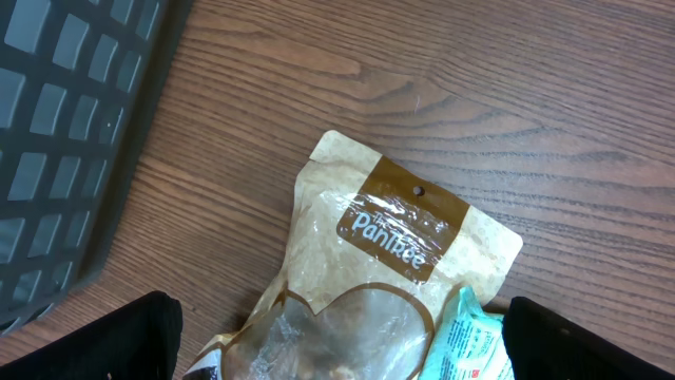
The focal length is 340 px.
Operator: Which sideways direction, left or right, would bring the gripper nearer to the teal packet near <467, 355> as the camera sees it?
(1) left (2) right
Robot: 2
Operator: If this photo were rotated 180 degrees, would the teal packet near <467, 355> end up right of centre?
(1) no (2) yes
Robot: 1
